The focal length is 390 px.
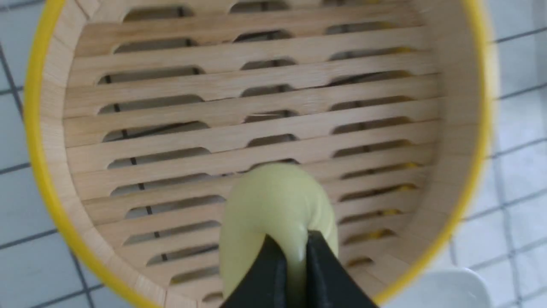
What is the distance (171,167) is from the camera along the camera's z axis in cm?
21.8

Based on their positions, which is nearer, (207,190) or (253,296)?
(253,296)

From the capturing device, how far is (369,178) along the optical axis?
250 mm

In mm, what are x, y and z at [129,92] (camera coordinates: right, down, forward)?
(-81, -37, 214)

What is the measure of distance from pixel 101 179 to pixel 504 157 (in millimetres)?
314

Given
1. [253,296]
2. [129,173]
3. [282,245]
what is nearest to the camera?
[253,296]

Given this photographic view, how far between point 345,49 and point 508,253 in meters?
0.23

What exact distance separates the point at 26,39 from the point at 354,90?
203mm

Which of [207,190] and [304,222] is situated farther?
[207,190]

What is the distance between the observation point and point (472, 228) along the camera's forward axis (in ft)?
1.06

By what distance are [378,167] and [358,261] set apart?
62 millimetres

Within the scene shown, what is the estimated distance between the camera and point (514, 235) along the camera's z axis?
33.4 centimetres

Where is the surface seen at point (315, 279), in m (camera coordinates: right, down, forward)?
(0.009, 0.027, 0.087)

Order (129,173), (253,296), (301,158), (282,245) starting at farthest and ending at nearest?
(301,158) → (129,173) → (282,245) → (253,296)

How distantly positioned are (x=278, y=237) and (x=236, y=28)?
161 mm

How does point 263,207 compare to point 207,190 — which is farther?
point 207,190

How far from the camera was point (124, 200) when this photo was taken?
213mm

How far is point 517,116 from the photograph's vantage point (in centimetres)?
33.3

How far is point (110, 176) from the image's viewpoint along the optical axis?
0.21 meters

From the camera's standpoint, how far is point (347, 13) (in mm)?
242

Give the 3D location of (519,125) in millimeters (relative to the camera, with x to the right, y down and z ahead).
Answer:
(210, -28, 334)

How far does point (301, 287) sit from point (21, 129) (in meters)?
0.22

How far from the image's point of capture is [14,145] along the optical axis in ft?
0.77
